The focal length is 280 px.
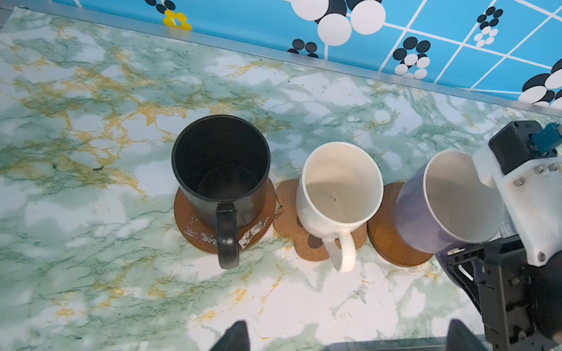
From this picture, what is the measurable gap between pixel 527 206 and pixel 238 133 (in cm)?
25.5

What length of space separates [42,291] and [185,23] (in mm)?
367

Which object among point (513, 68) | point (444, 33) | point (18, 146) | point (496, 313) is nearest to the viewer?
point (496, 313)

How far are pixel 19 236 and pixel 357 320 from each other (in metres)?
0.35

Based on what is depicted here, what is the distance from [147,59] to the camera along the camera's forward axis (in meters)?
0.43

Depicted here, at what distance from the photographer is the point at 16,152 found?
36.7 cm

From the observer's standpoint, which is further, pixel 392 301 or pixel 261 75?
pixel 261 75

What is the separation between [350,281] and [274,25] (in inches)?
14.89

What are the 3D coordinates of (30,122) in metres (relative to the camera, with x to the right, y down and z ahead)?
(-0.266, -0.054, 0.381)

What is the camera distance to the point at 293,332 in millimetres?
316

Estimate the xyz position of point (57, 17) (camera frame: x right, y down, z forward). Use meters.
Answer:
(-0.281, -0.192, 0.442)

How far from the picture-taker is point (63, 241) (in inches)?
13.23

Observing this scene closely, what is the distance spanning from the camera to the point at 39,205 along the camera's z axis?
0.35 meters

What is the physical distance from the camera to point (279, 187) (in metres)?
0.37

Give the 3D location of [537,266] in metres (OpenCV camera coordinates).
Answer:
(0.168, 0.057, 0.156)

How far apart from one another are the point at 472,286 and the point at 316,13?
405 mm

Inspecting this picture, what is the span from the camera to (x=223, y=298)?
1.065 ft

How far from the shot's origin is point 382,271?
0.35 m

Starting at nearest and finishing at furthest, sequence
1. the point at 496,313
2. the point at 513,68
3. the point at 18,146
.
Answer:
1. the point at 496,313
2. the point at 18,146
3. the point at 513,68

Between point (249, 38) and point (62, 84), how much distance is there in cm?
24.8

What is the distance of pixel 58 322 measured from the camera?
31.0cm

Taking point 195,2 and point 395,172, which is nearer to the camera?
point 395,172

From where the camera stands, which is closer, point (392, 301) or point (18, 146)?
point (392, 301)
